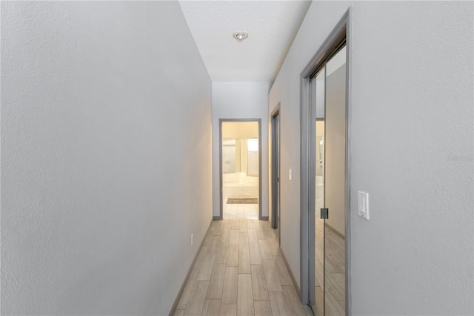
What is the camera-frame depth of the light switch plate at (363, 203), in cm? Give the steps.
Edge pixels: (362, 191), (363, 218)
Physical span parallel to the image plane ≈ 11.7 cm
Apparent span = √((363 - 362)² + (218 - 191)²) = 27 px
Focal length ≈ 220 px
Distance = focal length · physical span / apparent span = 220 · 11.7 / 27 = 95.3 cm
